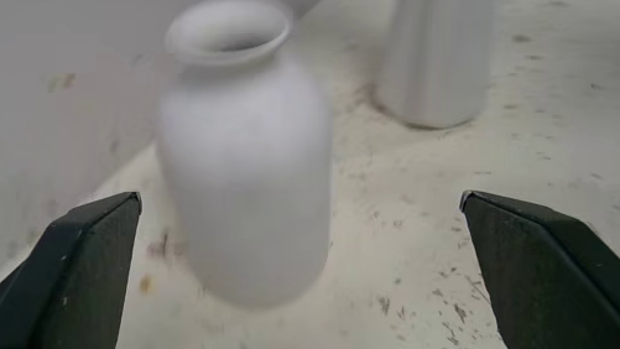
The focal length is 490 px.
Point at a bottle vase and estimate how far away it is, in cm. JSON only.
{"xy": [243, 160], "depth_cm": 17.6}
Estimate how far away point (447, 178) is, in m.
0.291
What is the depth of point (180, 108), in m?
0.183
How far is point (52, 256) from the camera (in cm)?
7.3
